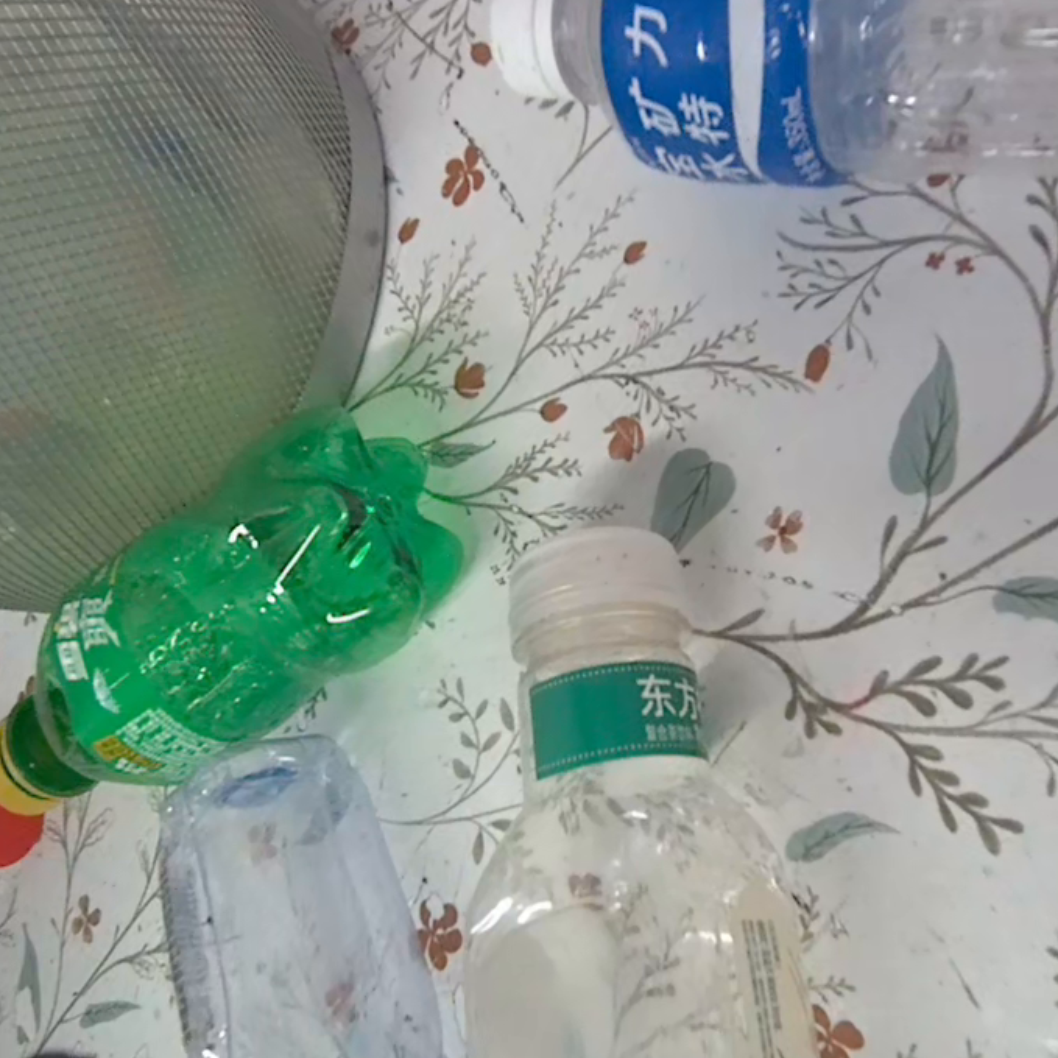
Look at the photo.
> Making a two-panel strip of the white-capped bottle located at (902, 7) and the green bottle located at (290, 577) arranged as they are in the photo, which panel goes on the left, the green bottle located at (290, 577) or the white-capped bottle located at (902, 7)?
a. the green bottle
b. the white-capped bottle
a.
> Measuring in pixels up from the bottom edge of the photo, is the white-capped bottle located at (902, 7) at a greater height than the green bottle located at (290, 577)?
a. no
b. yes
b.
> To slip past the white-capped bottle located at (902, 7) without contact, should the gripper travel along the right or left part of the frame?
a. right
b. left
b.
